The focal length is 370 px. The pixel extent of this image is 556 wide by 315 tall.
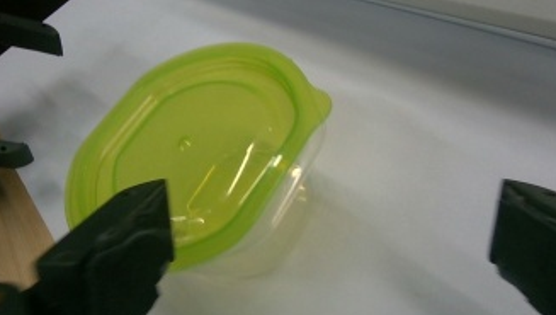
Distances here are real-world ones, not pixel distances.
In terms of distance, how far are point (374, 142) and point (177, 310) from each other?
0.420 feet

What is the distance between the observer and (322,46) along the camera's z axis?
241 millimetres

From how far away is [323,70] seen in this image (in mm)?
229

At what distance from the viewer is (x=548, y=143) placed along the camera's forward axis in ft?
0.50

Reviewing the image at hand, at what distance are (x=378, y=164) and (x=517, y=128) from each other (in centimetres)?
6.4

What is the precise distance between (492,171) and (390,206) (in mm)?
46

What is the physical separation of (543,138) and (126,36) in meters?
0.34

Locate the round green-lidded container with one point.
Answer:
(194,157)

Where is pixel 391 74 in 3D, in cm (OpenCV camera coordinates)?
(6.4, -4.7, 20.6)

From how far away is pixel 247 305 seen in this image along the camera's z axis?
6.51 inches

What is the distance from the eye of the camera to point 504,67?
181mm

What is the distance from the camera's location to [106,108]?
297mm

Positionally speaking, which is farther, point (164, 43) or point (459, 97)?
point (164, 43)

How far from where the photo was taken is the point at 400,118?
0.19 metres

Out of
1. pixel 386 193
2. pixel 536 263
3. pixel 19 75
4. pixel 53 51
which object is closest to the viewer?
pixel 536 263

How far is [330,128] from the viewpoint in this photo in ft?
0.66

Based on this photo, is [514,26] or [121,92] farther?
[121,92]

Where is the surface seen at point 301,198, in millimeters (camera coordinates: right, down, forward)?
(12, 21, 184)
